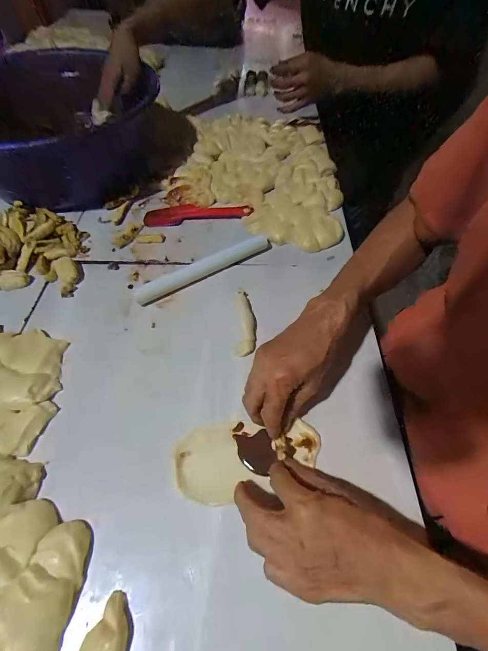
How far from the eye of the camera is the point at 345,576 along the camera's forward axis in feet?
0.74

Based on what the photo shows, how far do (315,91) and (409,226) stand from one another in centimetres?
60.2

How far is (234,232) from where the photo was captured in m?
0.56

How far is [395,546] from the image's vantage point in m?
0.23

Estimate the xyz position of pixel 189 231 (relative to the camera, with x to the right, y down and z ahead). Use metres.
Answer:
(-0.100, -0.172, 0.571)

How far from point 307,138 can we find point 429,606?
87.1 cm

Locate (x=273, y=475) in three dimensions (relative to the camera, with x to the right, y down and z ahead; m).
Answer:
(0.028, 0.143, 0.296)

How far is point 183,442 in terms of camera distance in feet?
1.13

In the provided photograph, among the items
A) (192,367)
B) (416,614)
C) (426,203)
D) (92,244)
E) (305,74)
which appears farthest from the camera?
(305,74)

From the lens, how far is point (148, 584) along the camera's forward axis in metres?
0.34

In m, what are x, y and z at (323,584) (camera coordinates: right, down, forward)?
(0.058, 0.189, 0.228)

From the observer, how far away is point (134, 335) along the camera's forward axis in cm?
43.9

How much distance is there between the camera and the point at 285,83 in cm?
72.4

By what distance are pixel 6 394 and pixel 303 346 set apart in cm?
35.1

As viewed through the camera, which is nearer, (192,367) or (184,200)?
(192,367)

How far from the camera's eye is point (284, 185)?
2.034 ft

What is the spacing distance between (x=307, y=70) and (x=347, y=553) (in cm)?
90.5

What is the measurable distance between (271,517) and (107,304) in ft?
1.21

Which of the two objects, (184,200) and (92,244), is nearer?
(92,244)

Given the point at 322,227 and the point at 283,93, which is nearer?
the point at 322,227

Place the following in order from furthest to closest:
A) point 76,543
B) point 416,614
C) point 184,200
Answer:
point 184,200 > point 76,543 > point 416,614

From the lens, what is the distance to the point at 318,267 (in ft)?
1.71
